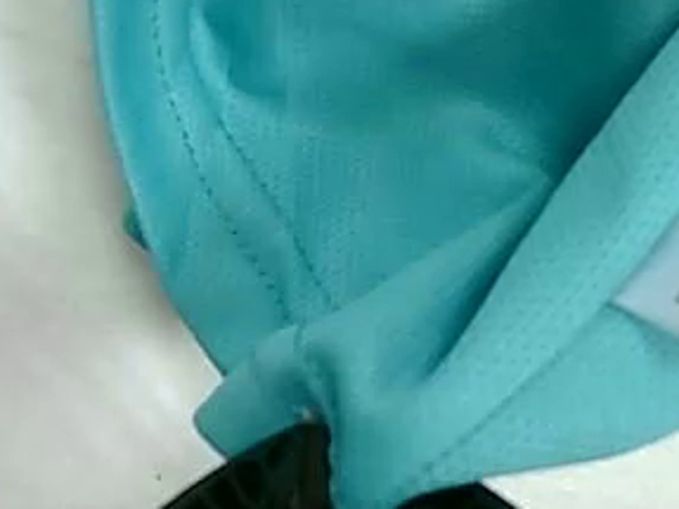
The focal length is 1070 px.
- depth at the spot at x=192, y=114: 6 in
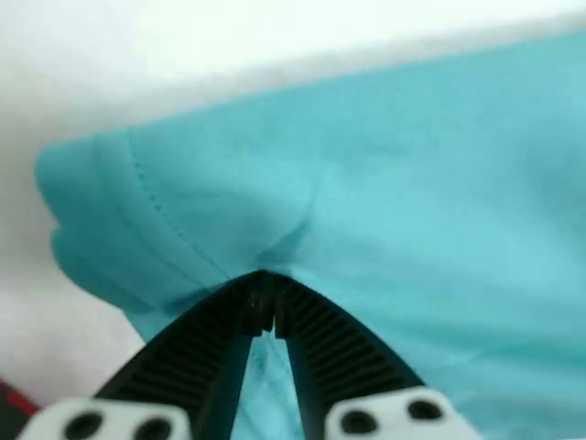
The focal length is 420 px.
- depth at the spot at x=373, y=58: 4 in
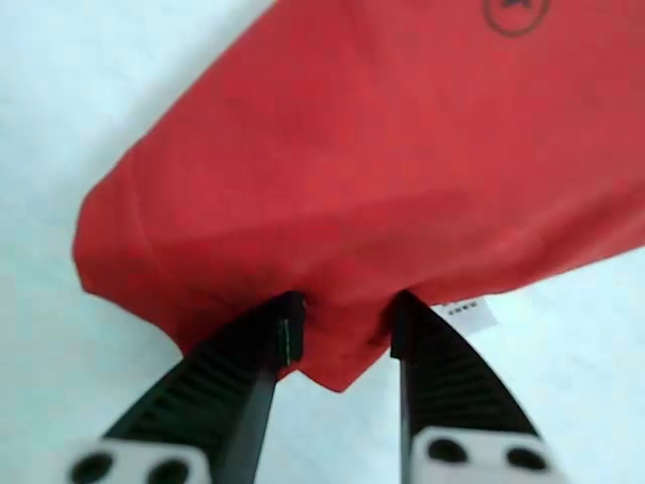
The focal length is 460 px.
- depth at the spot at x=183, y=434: 3 in
